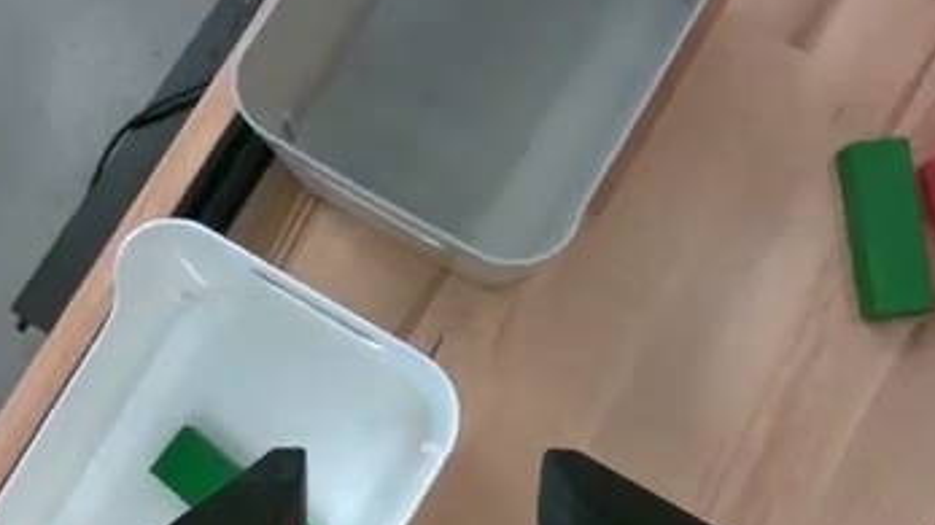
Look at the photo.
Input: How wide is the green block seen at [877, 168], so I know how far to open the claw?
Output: Approximately 28 mm
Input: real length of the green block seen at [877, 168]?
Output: Approximately 74 mm
